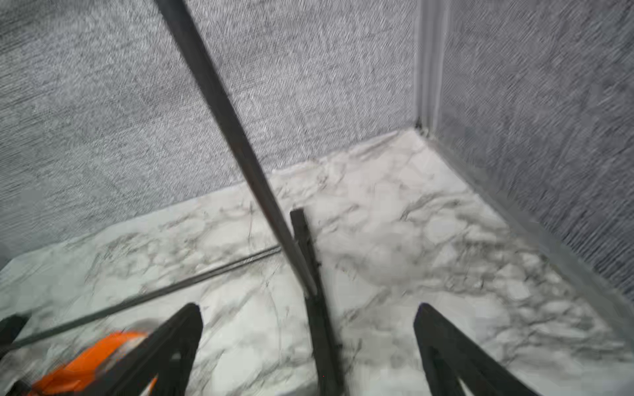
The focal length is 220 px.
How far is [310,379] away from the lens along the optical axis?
248 millimetres

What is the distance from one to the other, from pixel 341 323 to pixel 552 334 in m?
0.208

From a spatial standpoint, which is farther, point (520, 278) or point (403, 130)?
point (403, 130)

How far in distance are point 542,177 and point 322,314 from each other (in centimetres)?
35.7

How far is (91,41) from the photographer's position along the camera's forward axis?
1.266 feet

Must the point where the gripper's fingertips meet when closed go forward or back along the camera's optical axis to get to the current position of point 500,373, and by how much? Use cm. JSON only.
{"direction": "back", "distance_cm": 3.3}

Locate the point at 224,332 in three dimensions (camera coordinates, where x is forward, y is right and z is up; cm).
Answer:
(31.4, -12.0, -18.5)

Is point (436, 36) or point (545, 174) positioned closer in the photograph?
point (545, 174)

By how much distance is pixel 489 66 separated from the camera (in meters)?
0.349

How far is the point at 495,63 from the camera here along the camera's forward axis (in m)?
0.338

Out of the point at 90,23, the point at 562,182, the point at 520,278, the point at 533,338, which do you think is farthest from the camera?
the point at 90,23

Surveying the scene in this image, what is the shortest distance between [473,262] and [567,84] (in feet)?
0.723

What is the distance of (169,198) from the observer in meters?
0.593

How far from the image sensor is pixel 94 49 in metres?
0.394

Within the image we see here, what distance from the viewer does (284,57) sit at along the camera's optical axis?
1.434 feet

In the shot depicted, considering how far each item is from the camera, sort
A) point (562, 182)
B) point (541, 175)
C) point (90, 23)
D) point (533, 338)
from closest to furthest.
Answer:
1. point (533, 338)
2. point (562, 182)
3. point (541, 175)
4. point (90, 23)

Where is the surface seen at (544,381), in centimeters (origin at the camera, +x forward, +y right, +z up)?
(19.8, 21.0, -15.8)

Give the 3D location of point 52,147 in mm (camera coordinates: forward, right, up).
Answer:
(487, -565, 91)

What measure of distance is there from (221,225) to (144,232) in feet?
0.735

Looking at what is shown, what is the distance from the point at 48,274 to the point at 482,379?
0.844 metres

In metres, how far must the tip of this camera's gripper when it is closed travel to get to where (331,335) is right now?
0.193

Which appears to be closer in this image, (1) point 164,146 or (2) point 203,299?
(2) point 203,299

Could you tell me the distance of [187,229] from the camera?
49.9cm

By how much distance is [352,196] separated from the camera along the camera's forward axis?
1.386ft

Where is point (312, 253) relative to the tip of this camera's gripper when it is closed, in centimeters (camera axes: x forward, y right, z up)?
(24.2, 0.5, -3.7)

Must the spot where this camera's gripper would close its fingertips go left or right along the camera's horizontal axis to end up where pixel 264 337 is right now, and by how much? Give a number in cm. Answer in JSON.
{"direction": "left", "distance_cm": 6.0}

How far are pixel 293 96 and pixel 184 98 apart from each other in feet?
0.741
